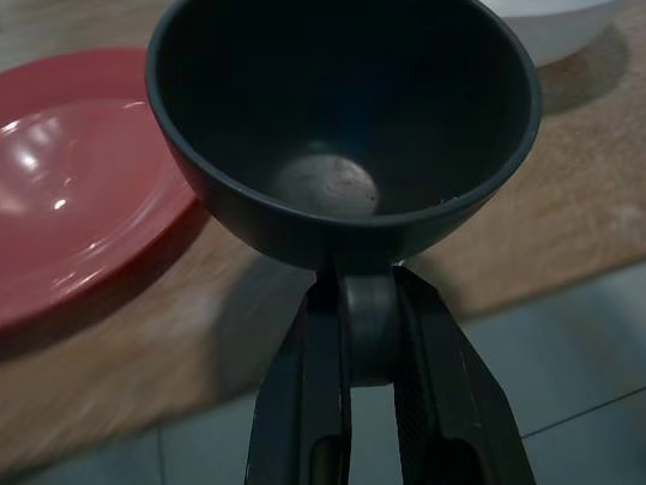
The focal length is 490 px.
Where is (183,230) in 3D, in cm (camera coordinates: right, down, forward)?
(-6.6, -0.6, 22.4)

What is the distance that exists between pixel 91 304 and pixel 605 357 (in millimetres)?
914

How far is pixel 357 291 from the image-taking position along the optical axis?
0.086 meters

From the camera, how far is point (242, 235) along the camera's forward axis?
0.332ft

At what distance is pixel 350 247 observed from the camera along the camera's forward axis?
0.295 feet

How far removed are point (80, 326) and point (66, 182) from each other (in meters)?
0.088

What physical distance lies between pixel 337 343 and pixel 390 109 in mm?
99

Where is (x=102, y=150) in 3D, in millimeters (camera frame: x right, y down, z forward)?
(-119, -50, 254)

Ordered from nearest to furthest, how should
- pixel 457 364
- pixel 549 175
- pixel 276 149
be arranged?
1. pixel 457 364
2. pixel 276 149
3. pixel 549 175

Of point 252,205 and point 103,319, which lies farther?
point 103,319

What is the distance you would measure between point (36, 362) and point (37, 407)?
0.061ft

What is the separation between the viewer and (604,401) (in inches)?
33.00

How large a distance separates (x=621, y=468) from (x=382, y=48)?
89.5 centimetres

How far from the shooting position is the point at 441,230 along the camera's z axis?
9.2cm

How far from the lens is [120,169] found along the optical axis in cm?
24.2

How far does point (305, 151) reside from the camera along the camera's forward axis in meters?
0.167

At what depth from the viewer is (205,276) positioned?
0.207 metres

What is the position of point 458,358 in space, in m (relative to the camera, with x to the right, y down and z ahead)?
(0.021, 0.018, 0.077)

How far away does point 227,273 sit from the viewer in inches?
8.15

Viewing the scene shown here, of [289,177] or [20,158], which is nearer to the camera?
[289,177]

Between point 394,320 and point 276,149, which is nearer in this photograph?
point 394,320

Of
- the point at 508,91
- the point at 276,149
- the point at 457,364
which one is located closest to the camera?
the point at 457,364

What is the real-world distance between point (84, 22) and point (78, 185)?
0.715ft
